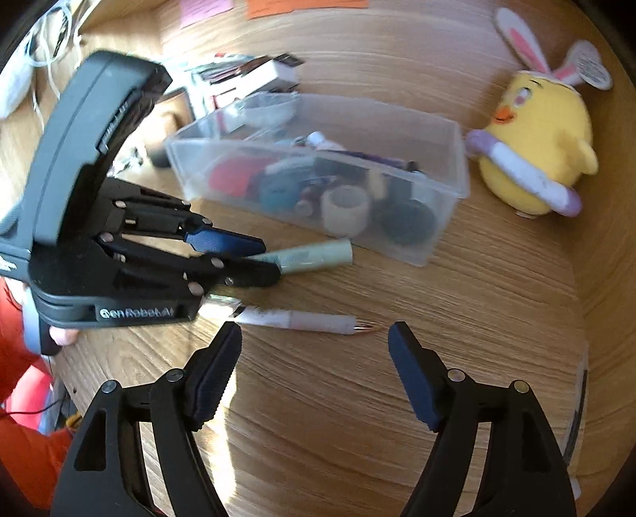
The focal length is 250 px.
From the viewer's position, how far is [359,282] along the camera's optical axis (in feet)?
0.54

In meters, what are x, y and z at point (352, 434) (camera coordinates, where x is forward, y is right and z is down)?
(0.104, 0.020, 0.089)

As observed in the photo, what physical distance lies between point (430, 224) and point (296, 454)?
151 millimetres

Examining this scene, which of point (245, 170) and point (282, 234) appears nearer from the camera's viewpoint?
point (245, 170)

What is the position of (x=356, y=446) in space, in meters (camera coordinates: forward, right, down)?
(0.100, 0.022, 0.094)

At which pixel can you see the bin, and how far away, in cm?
(412, 222), 14.3 cm

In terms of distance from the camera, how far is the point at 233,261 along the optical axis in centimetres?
13.6

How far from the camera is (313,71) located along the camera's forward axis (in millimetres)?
304

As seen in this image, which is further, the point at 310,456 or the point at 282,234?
the point at 282,234

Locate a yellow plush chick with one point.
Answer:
(537, 159)

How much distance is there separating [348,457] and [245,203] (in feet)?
0.68

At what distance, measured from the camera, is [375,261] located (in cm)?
17.7

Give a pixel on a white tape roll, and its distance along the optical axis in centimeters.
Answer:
(344, 209), 16.3 centimeters

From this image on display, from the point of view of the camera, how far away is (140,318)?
3.05 inches

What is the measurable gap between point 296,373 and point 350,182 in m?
0.12

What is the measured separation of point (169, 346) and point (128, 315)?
0.08 m

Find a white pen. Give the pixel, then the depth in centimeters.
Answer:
(302,320), 14.4 centimeters

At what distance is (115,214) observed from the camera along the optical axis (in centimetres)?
10.2

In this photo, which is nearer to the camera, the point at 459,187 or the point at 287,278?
the point at 459,187

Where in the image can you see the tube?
[314,255]

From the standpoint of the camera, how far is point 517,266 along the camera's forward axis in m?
0.16

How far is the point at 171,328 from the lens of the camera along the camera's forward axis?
0.481 ft
